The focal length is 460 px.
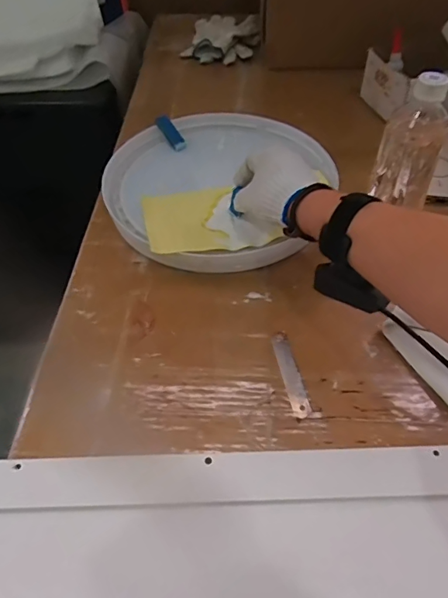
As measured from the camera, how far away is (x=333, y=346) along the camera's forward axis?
0.478 m

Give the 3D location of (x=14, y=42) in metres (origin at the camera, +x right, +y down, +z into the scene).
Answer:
(-0.375, -0.460, 0.826)

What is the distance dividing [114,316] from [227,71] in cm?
61.1

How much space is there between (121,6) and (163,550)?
3.717 feet

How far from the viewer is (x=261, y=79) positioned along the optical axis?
0.859 meters

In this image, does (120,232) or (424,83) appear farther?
(120,232)

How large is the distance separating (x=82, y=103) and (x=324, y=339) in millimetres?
649

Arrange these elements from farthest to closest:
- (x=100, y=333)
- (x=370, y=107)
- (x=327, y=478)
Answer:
(x=370, y=107) → (x=100, y=333) → (x=327, y=478)

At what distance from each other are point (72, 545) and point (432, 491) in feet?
0.937

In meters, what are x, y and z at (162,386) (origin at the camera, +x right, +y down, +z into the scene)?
(-0.060, 0.086, 0.452)

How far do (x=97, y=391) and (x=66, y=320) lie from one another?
0.327 feet

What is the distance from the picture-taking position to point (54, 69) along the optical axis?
0.852 metres

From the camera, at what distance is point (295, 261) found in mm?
552

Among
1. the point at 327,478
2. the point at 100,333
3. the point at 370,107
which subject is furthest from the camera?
the point at 370,107

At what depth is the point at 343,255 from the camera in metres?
0.398

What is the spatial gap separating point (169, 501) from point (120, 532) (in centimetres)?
4.3

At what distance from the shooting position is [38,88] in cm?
84.6

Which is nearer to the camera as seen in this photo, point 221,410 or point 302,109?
point 221,410

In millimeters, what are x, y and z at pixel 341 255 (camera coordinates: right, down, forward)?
(102, -37, 400)

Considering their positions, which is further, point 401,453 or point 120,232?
point 120,232

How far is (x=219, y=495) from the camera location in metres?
0.368

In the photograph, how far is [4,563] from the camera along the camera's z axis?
0.345 metres

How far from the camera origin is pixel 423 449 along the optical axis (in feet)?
1.275
